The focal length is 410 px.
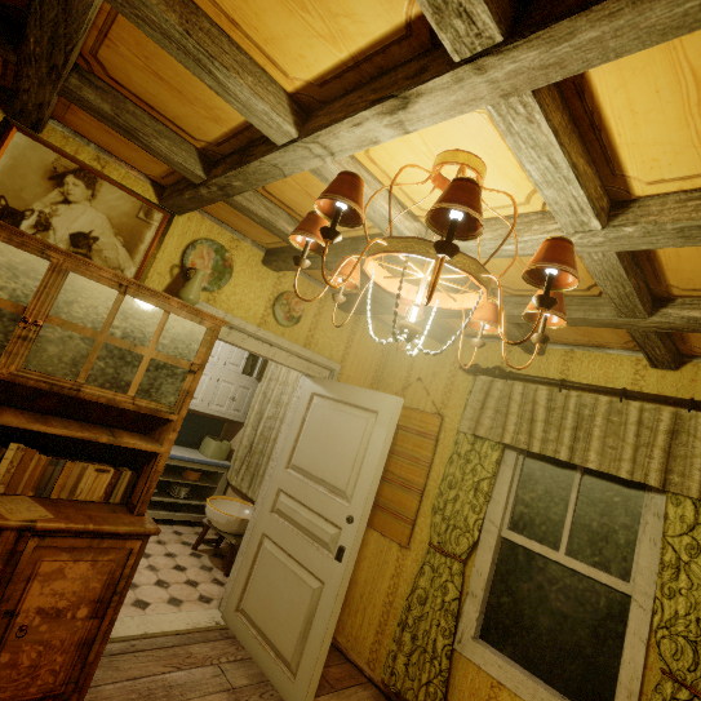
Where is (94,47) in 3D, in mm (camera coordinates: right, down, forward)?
(-1022, -1218, 1624)

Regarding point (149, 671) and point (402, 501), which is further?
point (402, 501)

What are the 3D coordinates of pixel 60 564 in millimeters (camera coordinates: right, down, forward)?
(-1426, 1048, 2129)

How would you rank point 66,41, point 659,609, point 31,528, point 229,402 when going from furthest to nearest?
point 229,402 → point 659,609 → point 31,528 → point 66,41

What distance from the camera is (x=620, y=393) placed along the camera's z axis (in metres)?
2.68

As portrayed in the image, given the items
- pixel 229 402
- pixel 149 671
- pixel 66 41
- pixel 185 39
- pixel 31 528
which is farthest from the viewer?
pixel 229 402

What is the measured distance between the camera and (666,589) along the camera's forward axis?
226cm

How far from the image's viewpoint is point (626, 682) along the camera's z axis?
7.65 ft

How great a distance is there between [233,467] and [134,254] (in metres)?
3.51

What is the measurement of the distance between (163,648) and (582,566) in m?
2.87

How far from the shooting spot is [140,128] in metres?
1.95

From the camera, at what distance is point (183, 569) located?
4166mm

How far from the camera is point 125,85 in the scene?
1.81 metres

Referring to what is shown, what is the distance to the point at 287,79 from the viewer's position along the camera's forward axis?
1444mm

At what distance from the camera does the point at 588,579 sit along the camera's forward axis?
2684mm

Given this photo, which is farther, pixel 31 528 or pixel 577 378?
pixel 577 378

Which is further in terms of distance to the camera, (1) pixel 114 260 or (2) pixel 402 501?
(2) pixel 402 501

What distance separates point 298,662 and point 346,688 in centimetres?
63

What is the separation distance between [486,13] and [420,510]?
11.2ft

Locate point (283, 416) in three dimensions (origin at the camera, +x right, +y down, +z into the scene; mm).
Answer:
(-821, 799, 5165)

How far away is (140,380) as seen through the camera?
2.39m

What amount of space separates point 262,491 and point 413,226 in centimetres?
275

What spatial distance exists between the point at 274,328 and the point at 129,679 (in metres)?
2.42
